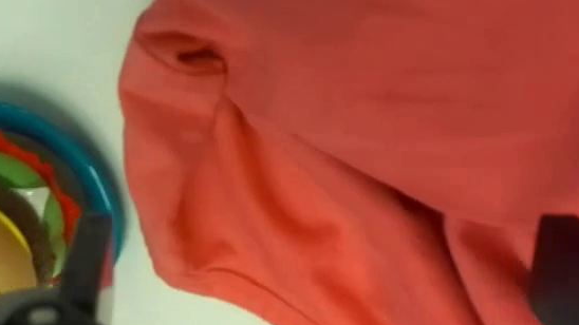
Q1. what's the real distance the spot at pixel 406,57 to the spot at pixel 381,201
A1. 4.9 centimetres or so.

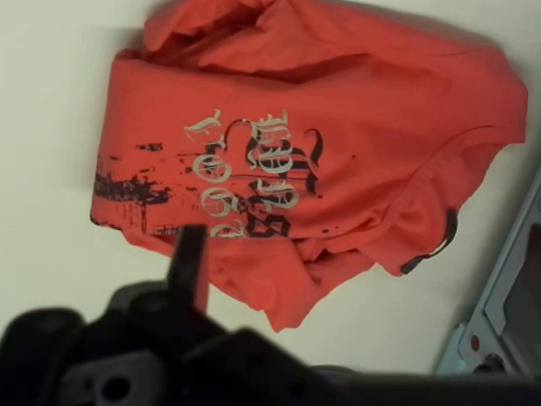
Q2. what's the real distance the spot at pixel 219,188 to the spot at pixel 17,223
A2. 17.5 centimetres or so.

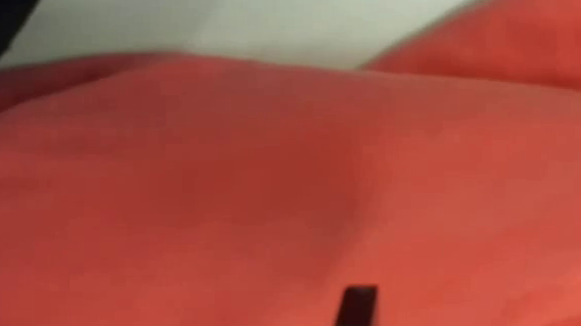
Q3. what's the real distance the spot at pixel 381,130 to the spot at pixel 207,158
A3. 4.0 centimetres or so.

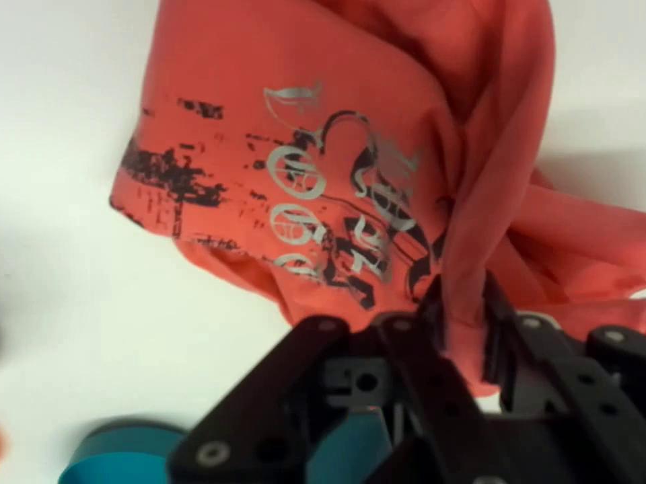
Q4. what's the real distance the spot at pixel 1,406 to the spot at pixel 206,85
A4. 30.0 centimetres or so.

